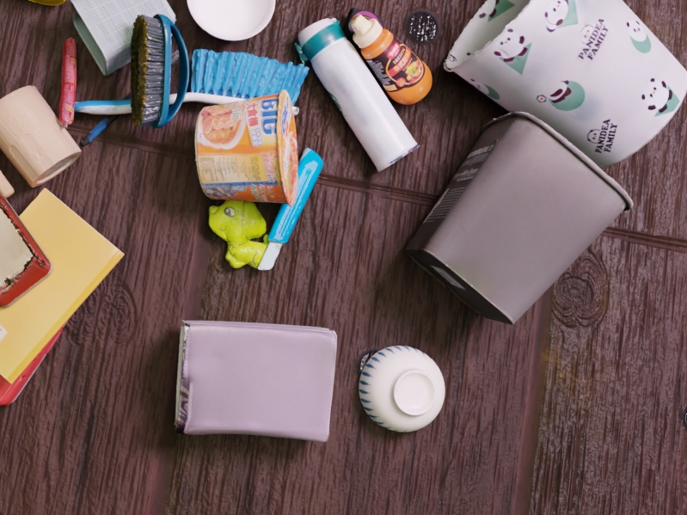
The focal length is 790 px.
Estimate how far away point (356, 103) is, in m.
1.064
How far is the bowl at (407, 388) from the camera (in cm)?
106.2
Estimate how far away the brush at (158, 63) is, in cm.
100.4
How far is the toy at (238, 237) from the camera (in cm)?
106.7
